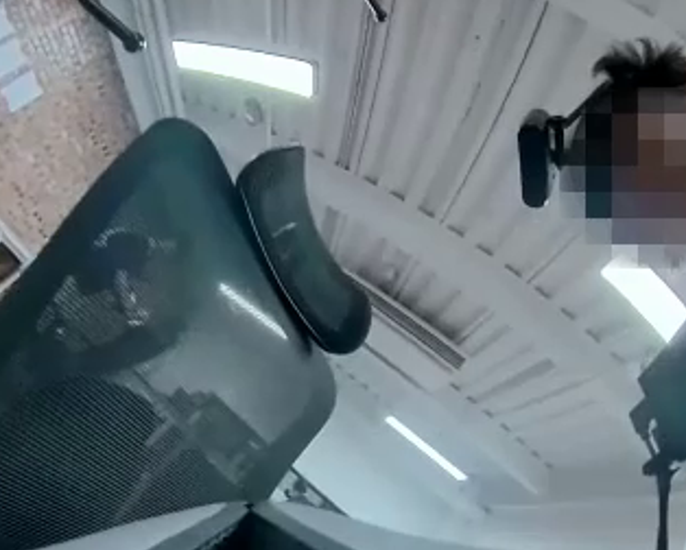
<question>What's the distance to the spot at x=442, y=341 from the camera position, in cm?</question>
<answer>282.4 cm</answer>
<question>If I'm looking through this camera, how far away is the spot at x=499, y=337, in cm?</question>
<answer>269.1 cm</answer>
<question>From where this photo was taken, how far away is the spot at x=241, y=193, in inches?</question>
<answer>14.3 in</answer>
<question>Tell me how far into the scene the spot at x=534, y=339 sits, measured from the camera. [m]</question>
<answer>2.218 m</answer>
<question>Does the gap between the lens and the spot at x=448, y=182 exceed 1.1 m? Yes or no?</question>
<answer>yes</answer>
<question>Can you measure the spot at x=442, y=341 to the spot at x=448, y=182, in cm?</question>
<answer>130.4 cm</answer>
